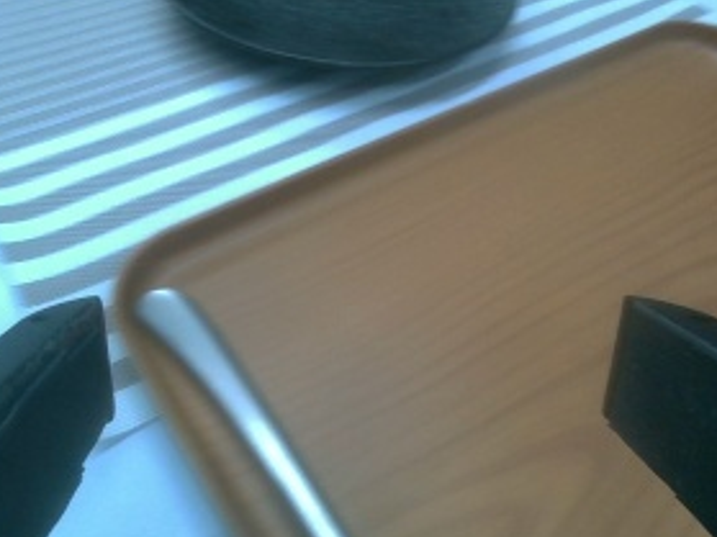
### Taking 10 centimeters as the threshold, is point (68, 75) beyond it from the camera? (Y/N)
Y

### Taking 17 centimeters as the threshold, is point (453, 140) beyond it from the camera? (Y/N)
Y

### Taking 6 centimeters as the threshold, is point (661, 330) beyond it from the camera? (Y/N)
Y

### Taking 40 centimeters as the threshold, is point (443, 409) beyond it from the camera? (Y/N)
N

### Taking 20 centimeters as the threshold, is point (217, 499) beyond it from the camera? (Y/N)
N

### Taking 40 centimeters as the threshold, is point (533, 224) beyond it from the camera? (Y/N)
N

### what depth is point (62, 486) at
7.1 centimeters

